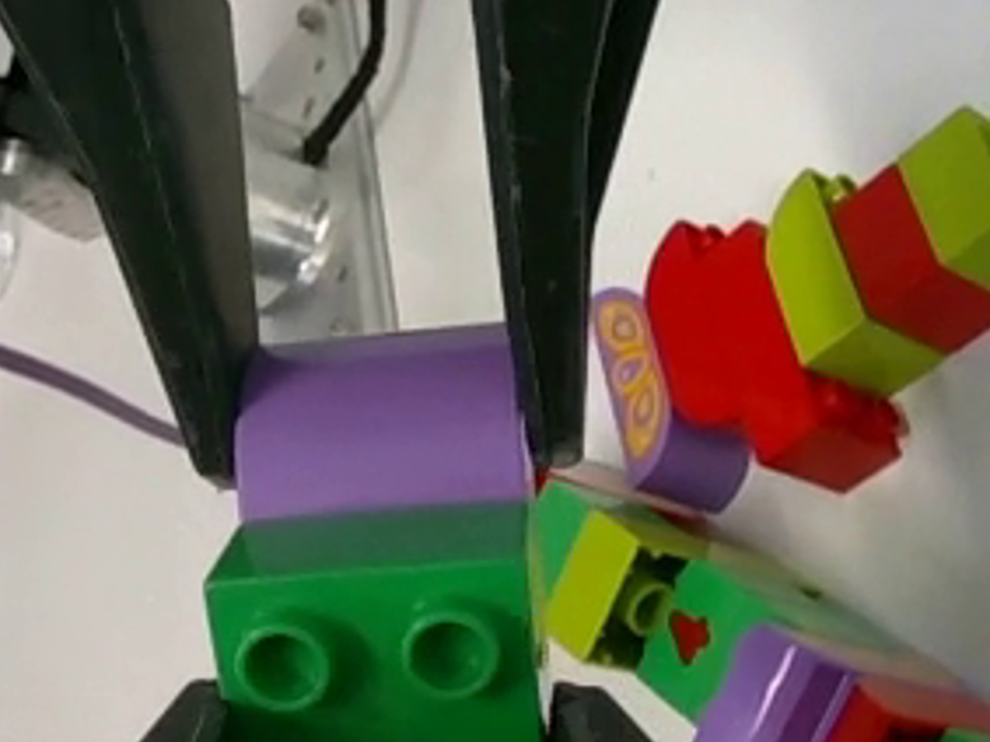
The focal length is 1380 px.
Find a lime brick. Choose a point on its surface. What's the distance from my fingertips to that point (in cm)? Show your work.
Where the fingertips would meet: at (398, 721), depth ≈ 14.9 cm
Lime brick: at (855, 348), depth ≈ 31.2 cm
Forward = object depth − fingertip depth = 31.2 − 14.9 = 16.3 cm
Right of the fingertips ≈ 10.1 cm
Down from the fingertips ≈ -6.1 cm
Distance = √(forward² + right² + down²) = √(16.3² + 10.1² + (-6.1)²) = 20.1 cm
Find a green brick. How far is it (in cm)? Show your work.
Position in the image: (372, 635)
Opposite edges: (224, 694), (538, 672)
Size in pixels = √((538 − 224)² + (694 − 672)²) = 315 px
True size ≈ 3.1 cm
Depth = focal length × true size ÷ size in pixels = 1380 × 3.1 ÷ 315 = 13.6 cm
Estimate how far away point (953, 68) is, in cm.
33.7
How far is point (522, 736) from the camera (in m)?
0.136
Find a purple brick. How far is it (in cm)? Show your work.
Position in the image: (379, 418)
Opposite edges: (238, 432), (517, 413)
Size in pixels = √((517 − 238)² + (432 − 413)²) = 280 px
True size ≈ 3.1 cm
Depth = focal length × true size ÷ size in pixels = 1380 × 3.1 ÷ 280 = 15.3 cm
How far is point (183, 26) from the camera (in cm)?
14.7
